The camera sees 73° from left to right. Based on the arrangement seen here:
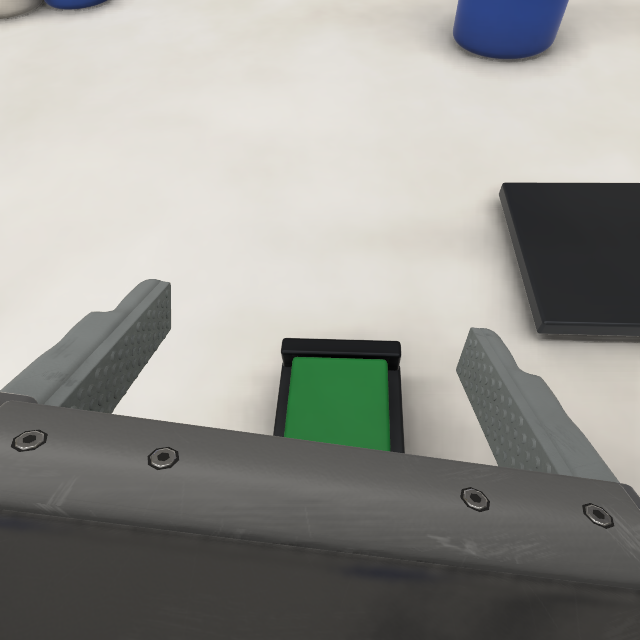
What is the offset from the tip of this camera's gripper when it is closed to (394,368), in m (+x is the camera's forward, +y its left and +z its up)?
(0.056, -0.038, -0.022)

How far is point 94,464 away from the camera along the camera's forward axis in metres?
0.065

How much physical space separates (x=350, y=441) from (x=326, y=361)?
39 mm

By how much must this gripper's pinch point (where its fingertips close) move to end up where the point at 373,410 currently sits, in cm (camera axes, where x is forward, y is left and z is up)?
(2.0, -2.3, -3.6)

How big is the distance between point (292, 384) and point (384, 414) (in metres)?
0.042

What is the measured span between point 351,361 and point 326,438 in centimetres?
3.8

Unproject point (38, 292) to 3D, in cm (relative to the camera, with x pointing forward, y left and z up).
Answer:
(30.2, 19.7, 1.9)

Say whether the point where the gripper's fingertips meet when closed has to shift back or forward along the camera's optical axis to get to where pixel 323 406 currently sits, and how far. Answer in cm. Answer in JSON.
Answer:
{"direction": "forward", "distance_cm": 2.2}

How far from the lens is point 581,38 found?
0.493 meters

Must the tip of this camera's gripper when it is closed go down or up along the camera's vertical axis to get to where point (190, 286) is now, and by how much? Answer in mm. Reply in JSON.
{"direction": "up", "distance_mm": 26}

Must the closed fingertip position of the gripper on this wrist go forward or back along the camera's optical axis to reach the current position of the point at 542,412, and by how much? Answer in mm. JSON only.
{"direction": "back", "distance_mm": 47}

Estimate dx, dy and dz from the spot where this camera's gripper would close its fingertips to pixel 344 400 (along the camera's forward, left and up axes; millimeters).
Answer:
(23, -11, -32)

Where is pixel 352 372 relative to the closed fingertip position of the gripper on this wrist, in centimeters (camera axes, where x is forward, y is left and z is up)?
(3.1, -1.5, -2.1)

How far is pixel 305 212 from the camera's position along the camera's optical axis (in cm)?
33.9

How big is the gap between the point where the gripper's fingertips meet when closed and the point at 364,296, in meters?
0.129

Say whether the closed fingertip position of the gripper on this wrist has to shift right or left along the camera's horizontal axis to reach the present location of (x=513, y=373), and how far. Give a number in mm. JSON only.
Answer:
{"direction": "right", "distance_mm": 60}

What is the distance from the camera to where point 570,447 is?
105 mm

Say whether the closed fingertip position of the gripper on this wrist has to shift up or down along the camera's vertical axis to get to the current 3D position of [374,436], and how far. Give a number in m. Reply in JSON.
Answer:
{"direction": "down", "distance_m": 0.045}

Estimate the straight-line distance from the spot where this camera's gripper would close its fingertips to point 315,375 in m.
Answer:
0.038

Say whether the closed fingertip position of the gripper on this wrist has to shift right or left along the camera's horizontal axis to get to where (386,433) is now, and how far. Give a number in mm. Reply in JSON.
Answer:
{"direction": "right", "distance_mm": 28}
